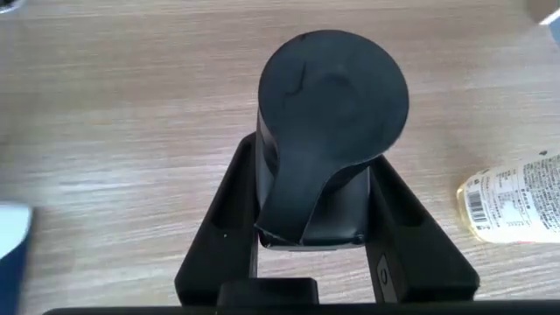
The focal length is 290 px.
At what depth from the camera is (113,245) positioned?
0.223m

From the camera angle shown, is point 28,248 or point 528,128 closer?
point 28,248

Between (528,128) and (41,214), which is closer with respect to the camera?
(41,214)

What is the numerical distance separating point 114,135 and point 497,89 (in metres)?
0.391

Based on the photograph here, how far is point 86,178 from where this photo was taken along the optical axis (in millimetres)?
232

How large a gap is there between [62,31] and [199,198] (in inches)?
7.75

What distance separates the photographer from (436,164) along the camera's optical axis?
0.278 meters

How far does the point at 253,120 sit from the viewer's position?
265mm

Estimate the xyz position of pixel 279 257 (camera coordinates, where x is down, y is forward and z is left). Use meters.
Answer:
(0.084, 0.237, -0.002)

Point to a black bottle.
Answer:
(338, 79)

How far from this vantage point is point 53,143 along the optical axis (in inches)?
9.21

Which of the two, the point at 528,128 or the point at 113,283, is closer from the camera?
the point at 113,283

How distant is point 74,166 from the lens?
233 millimetres

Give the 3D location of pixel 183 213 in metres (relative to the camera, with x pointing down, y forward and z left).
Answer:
(0.047, 0.237, 0.078)

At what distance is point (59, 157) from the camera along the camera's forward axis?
9.14 inches

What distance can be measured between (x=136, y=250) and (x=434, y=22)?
37.8cm

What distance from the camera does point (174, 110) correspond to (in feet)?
0.844

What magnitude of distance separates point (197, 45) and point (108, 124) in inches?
4.25
